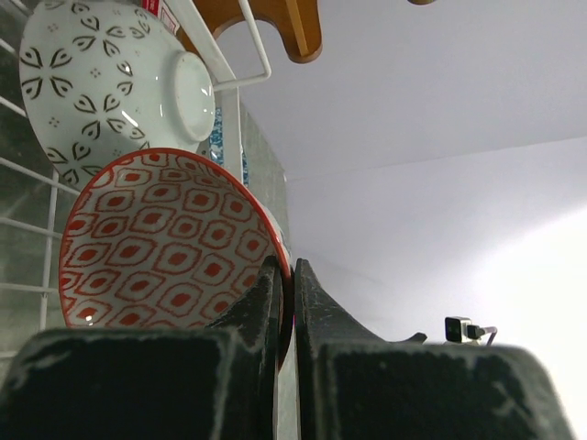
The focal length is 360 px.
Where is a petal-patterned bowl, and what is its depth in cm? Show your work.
Location: (113, 87)
Opposite edges: (25, 107), (189, 52)
Size in the image = √((189 - 25)² + (107 - 52)²) = 173 px
Actual size ≈ 7.8 cm
Distance from the camera = focal length × actual size / size in the image = 360 × 7.8 / 173 = 16.2 cm
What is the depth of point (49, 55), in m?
0.14
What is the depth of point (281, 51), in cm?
56.4
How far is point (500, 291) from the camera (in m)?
0.88
